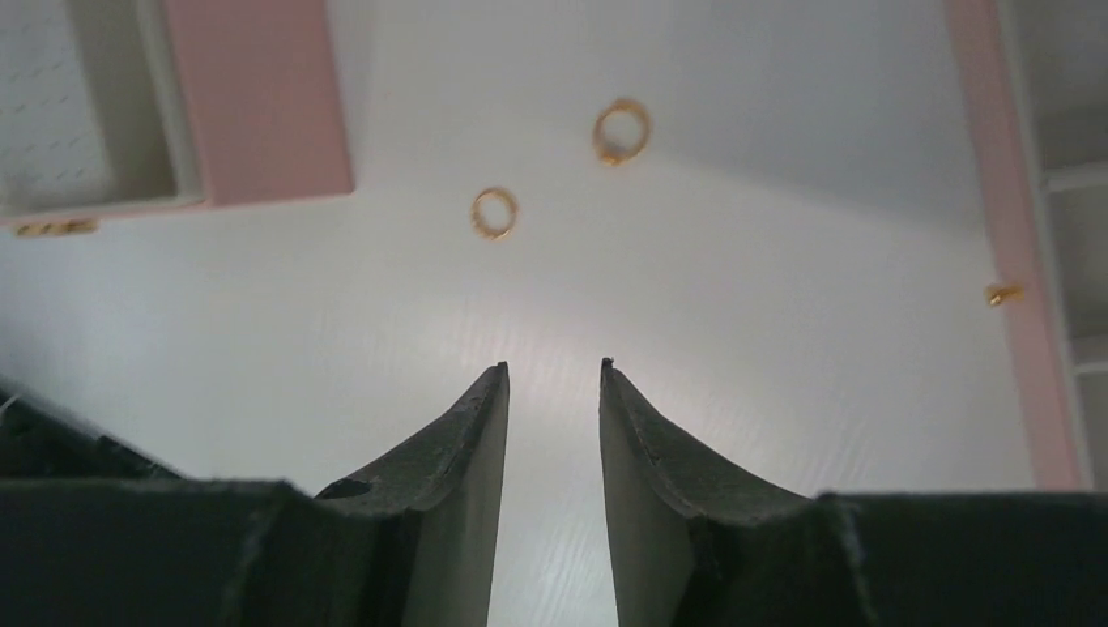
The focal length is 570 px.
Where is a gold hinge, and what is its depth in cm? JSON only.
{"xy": [71, 227], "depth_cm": 24.4}
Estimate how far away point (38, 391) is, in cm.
42.2
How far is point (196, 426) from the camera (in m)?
0.36
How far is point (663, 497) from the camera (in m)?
0.07
